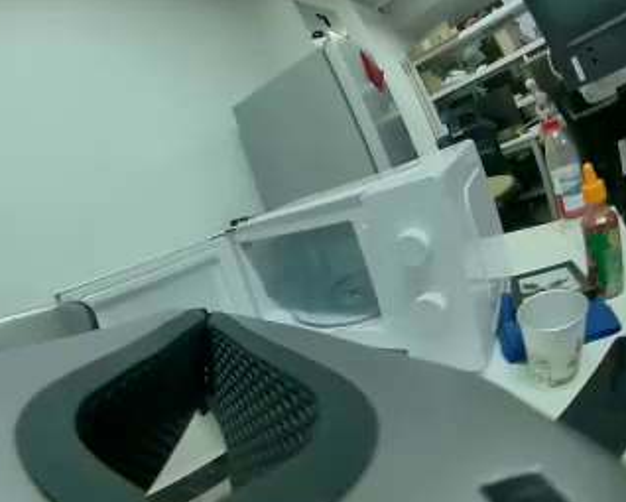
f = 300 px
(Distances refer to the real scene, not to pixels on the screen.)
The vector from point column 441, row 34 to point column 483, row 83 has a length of 700mm.
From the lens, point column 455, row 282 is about 361mm away.
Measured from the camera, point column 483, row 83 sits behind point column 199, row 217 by 1831mm.
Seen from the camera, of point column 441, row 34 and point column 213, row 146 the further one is point column 441, row 34.
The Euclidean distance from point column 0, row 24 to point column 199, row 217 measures 1189mm.
